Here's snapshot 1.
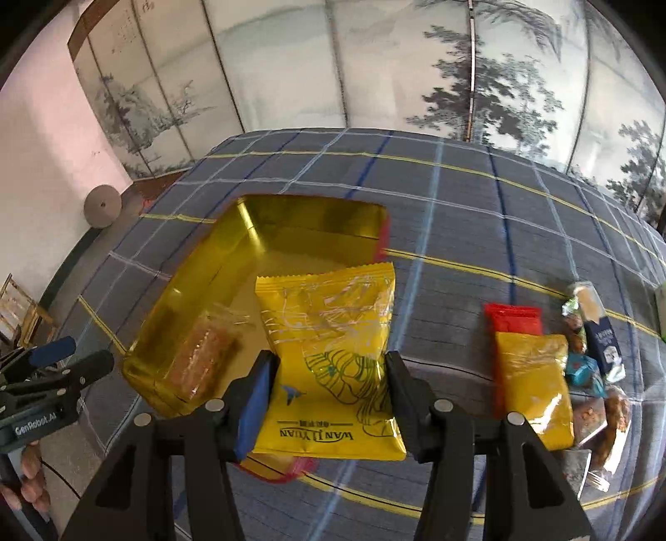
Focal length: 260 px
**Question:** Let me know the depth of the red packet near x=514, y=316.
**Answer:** 17.9 centimetres

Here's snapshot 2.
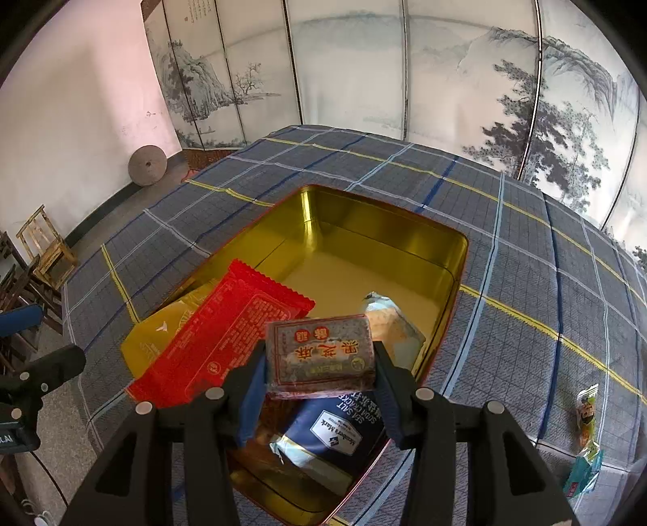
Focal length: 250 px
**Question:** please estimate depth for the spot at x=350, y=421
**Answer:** 11.3 centimetres

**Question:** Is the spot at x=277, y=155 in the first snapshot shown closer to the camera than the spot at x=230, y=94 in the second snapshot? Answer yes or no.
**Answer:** yes

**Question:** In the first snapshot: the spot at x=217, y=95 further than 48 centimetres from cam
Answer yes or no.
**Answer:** yes

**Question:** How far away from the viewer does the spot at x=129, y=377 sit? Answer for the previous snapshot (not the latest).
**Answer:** 15.8 centimetres

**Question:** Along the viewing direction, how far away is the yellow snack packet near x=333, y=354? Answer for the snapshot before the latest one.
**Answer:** 10.4 centimetres

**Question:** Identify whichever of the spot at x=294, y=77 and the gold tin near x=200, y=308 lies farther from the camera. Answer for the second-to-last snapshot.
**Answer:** the spot at x=294, y=77

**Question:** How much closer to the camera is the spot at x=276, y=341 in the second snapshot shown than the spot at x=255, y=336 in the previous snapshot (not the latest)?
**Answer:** 11.4 centimetres

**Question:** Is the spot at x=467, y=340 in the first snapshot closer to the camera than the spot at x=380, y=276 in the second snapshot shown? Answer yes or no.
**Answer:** yes

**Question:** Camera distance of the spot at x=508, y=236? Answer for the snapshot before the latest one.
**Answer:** 24.6 centimetres

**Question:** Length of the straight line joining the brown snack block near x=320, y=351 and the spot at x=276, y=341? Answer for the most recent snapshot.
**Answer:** 2.0 centimetres

